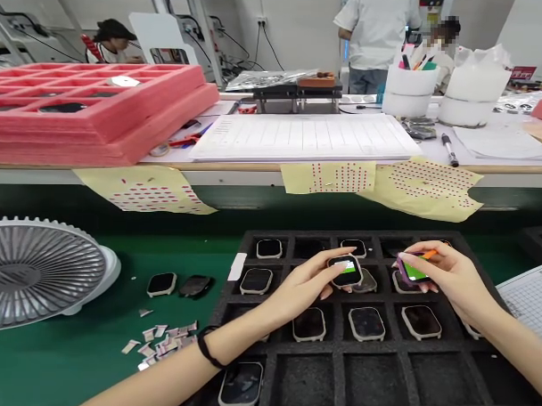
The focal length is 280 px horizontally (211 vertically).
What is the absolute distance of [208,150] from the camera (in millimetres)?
409

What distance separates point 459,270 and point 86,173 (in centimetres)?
48.8

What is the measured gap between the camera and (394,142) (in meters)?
0.386

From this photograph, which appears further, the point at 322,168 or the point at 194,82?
the point at 194,82

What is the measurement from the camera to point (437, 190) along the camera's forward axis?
364 millimetres

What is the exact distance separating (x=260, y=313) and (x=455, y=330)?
0.759ft

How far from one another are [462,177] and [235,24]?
10.443 feet

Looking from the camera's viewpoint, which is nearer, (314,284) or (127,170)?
(314,284)

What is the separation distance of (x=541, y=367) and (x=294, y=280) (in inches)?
10.09

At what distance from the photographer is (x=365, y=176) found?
1.189 ft

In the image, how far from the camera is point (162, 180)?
42.5 centimetres

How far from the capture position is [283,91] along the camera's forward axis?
0.532m

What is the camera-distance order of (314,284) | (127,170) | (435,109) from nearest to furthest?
(314,284), (127,170), (435,109)

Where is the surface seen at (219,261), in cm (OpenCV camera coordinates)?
(-8.7, 13.9, 53.9)

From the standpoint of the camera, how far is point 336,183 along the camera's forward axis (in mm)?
383

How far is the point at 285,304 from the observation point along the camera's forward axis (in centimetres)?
28.8

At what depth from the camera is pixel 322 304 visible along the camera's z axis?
35.3cm

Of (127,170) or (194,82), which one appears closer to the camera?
(127,170)

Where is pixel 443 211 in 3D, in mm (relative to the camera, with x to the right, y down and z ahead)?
(261, 17, 389)

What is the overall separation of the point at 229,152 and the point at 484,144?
37.1cm

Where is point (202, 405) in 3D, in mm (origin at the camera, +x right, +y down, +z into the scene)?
(-61, 249, 274)

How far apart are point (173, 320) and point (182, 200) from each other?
230mm

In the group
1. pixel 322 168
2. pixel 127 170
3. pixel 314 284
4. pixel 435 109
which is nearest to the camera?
pixel 314 284
